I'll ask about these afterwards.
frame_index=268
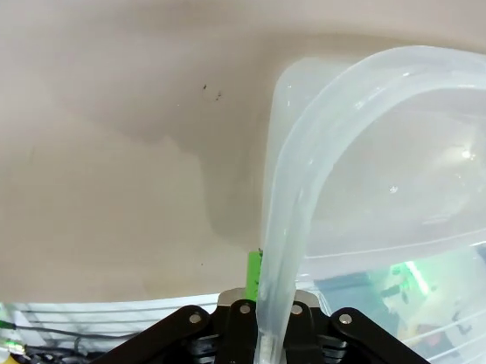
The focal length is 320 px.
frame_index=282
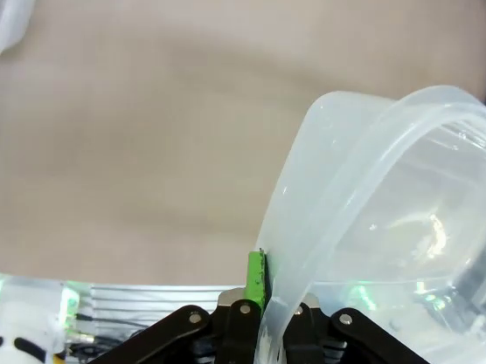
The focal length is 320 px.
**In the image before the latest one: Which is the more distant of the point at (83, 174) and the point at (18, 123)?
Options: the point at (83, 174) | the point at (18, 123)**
the point at (83, 174)

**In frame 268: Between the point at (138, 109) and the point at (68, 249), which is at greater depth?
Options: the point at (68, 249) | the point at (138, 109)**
the point at (68, 249)

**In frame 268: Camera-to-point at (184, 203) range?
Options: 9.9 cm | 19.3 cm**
19.3 cm

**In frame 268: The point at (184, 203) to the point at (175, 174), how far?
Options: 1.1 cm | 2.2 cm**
2.2 cm

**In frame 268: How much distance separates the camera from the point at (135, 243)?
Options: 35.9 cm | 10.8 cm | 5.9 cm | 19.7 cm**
19.7 cm

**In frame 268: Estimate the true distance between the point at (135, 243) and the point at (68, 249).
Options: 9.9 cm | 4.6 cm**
4.6 cm

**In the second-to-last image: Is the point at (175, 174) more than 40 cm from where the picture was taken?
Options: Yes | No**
No

